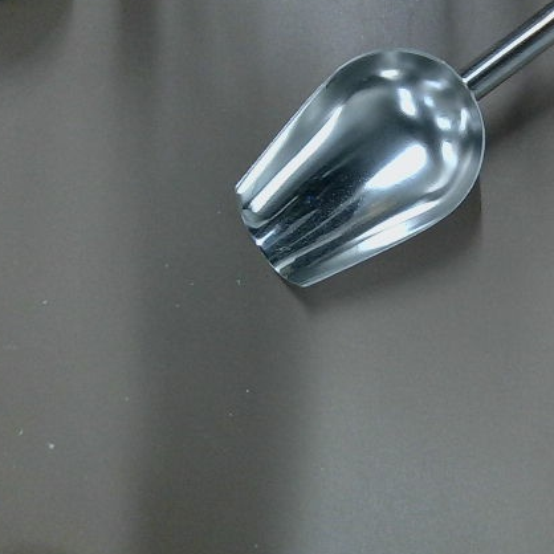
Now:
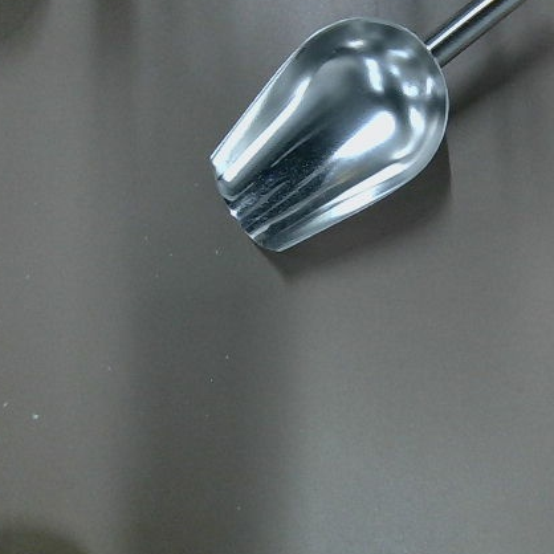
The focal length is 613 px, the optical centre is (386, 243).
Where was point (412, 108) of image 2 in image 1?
[445, 140]
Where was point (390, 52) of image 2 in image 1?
[424, 83]
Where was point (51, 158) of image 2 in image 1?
[70, 179]
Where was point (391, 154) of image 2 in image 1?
[423, 187]
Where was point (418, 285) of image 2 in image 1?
[445, 321]
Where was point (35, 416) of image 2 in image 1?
[50, 446]
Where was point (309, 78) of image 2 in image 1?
[340, 107]
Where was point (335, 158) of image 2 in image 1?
[366, 189]
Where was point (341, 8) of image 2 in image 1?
[372, 30]
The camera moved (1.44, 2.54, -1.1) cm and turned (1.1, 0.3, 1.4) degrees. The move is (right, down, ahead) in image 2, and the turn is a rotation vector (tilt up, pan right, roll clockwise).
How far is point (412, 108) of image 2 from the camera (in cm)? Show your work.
Match in image 1: (445, 140)
Lens distortion: small
Without the rotation = (445, 140) rotated by (-1.1, -0.3, -1.4) degrees = (439, 151)
Parallax in y = 151 − 108 = 43 px
Pixels from centre = 151 − 243 = -92 px
Depth = (focal length × move down − pixels from centre × move ahead) ÷ parallax = (613 × 2.54 − (-92) × (-1.1)) ÷ 43 = (1557.02 − 101.2) ÷ 43 = 1455.82 ÷ 43 = 33.9 cm
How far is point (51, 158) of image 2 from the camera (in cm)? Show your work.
Match in image 1: (70, 179)
Lens distortion: small
Without the rotation = (70, 179) rotated by (-1.1, -0.3, -1.4) degrees = (65, 198)
Parallax in y = 198 − 158 = 40 px
Pixels from centre = 198 − 243 = -45 px
Depth = (focal length × move down − pixels from centre × move ahead) ÷ parallax = (613 × 2.54 − (-45) × (-1.1)) ÷ 40 = (1557.02 − 49.5) ÷ 40 = 1507.52 ÷ 40 = 37.7 cm
